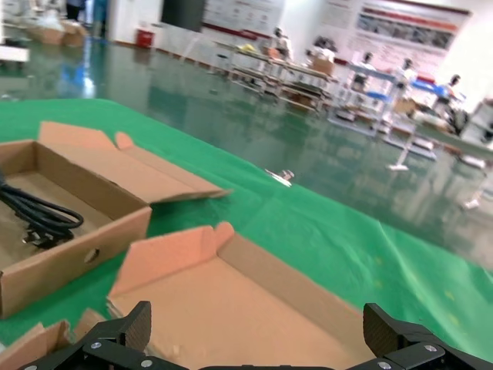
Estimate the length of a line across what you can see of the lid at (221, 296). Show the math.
Physical size ~ 26.0 cm
Endpoints: (108, 296), (337, 296)
Size in the image = 337 - 108 = 229 px
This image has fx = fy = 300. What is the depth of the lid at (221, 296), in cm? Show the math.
Distance = focal length * physical size / size in the image = 300 * 26.0 / 229 = 34.1 cm
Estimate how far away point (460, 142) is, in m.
2.530
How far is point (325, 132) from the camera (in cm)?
384.4
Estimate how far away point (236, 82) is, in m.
5.376
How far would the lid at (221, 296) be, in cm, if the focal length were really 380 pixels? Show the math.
Distance = focal length * physical size / size in the image = 380 * 26.0 / 229 = 43.1 cm
